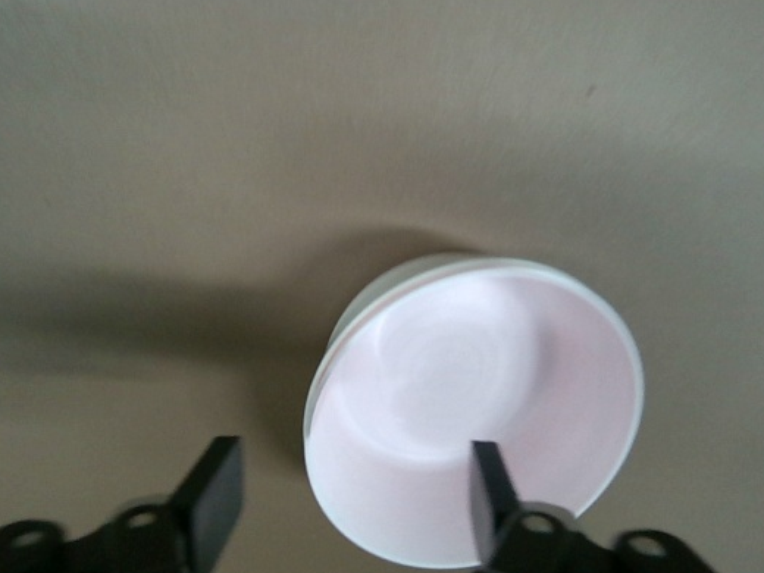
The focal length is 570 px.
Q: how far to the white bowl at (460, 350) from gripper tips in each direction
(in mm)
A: 38 mm right, 26 mm up and 64 mm forward from the fingertips.
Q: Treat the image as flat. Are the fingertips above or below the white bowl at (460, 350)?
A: The fingertips appear below the white bowl at (460, 350) in the image.
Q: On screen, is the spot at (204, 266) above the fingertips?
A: Yes.
